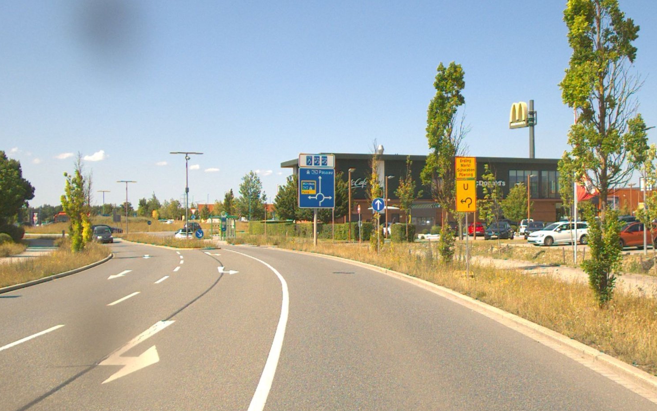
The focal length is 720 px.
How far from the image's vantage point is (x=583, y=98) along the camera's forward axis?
38.1 ft

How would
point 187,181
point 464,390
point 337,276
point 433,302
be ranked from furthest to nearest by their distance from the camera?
1. point 187,181
2. point 337,276
3. point 433,302
4. point 464,390

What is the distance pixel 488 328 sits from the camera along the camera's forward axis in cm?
1088

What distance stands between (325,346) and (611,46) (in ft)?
23.4

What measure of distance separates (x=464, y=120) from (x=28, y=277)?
14021mm

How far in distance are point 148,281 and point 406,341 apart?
1340 centimetres

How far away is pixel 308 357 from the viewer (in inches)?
333

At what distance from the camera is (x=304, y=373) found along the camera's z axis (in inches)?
293

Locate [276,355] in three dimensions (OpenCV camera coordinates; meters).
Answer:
(-0.61, 1.70, 8.56)

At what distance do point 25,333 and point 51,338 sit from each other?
0.95 m

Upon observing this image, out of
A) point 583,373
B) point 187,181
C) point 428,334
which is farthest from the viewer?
point 187,181

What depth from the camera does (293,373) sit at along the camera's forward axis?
24.5ft

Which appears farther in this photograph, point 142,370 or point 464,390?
point 142,370

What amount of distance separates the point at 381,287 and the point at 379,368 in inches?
428

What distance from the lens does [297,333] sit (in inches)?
406

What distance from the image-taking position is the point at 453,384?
701 cm

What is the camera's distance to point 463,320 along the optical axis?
1195cm

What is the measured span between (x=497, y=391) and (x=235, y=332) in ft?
15.7

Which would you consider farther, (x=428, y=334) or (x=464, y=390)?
(x=428, y=334)

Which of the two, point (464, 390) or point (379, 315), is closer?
point (464, 390)

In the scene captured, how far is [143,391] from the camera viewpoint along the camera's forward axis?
22.0 feet

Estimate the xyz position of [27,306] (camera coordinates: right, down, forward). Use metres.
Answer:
(-6.25, 2.01, 15.26)

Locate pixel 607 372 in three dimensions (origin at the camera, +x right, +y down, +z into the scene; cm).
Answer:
(301, 172, 758)
